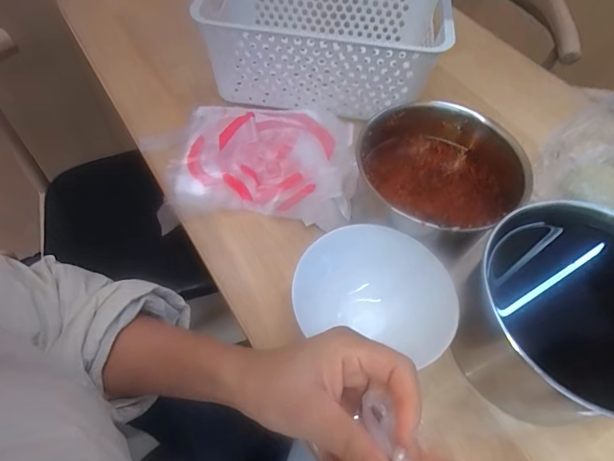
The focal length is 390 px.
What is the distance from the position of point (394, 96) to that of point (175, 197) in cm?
29.6

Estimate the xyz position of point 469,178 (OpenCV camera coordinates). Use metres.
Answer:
(0.169, -0.054, 0.413)

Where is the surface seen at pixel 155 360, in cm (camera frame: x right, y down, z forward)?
(-11.1, 9.5, 27.6)

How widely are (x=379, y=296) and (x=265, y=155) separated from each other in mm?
228

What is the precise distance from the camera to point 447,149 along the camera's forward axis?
0.433 metres

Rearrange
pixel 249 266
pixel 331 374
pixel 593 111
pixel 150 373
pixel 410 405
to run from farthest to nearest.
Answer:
pixel 593 111
pixel 249 266
pixel 150 373
pixel 331 374
pixel 410 405

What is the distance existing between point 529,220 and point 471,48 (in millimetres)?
451

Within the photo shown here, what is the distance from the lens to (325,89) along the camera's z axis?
51.3 centimetres

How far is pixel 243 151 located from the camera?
0.479 meters

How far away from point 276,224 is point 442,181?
182mm

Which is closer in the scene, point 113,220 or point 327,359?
point 327,359

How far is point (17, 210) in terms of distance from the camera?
85.2 centimetres

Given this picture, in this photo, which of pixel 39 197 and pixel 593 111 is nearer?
pixel 593 111

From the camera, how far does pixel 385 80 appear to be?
47.5 cm

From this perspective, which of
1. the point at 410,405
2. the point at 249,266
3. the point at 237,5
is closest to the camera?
the point at 410,405

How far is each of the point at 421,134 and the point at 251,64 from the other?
8.86 inches

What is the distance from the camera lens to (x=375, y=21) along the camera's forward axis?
0.605 m

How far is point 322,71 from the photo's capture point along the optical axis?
487 mm

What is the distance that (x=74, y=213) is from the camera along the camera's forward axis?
0.885 meters

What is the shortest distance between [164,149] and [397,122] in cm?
28.5

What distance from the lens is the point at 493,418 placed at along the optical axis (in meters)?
0.345

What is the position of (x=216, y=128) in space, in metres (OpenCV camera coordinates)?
(-0.116, -0.130, 0.495)

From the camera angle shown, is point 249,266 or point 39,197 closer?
point 249,266
